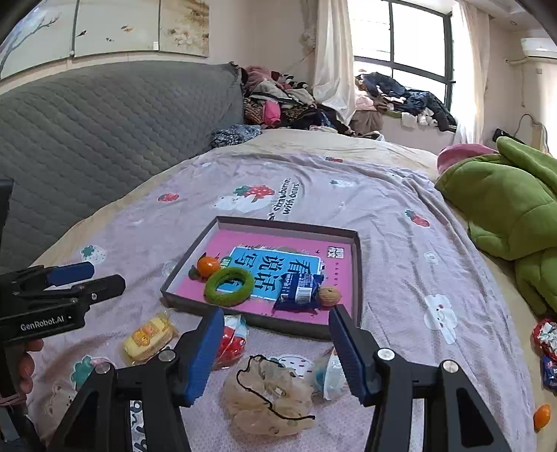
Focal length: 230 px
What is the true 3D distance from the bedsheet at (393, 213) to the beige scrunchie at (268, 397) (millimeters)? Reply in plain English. Somewhere around 521 mm.
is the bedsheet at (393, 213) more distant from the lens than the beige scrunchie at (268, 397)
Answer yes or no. Yes
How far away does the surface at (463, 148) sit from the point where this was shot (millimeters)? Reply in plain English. About 575 mm from the camera.
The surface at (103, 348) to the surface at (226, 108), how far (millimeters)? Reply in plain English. My estimate is 1552 mm.
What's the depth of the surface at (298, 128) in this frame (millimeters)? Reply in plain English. The depth is 1778 mm.
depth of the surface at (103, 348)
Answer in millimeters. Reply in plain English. Looks like 233 mm.
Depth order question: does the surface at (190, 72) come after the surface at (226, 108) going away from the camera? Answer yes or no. No
